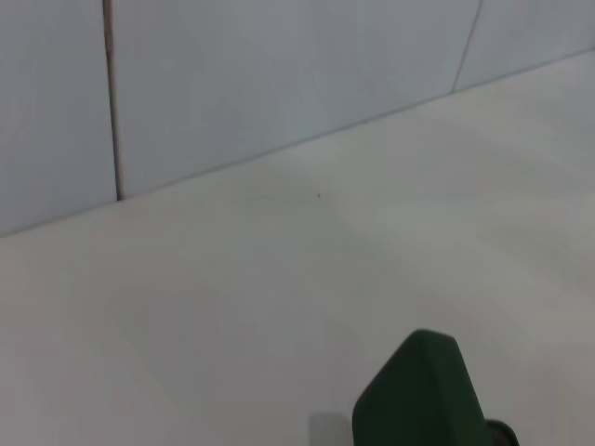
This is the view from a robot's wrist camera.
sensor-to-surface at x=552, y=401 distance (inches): 17.8
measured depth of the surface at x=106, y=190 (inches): 21.3
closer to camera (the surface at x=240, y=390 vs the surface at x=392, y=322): surface at x=240, y=390
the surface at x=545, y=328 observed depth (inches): 20.0
